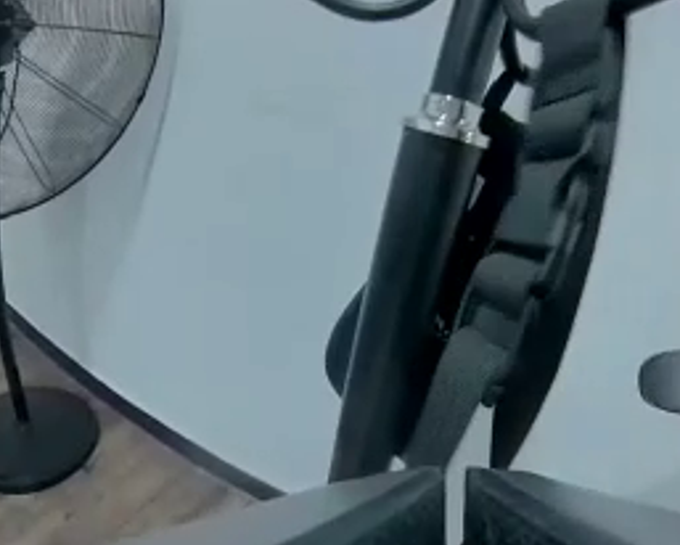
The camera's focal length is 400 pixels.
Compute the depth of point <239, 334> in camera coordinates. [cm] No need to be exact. 96 cm.
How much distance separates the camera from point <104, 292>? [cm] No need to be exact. 119 cm.
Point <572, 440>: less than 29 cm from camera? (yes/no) No.
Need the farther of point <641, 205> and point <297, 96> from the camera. Point <297, 96>.
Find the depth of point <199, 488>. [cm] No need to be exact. 119 cm.
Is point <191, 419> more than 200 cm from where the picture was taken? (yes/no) No.
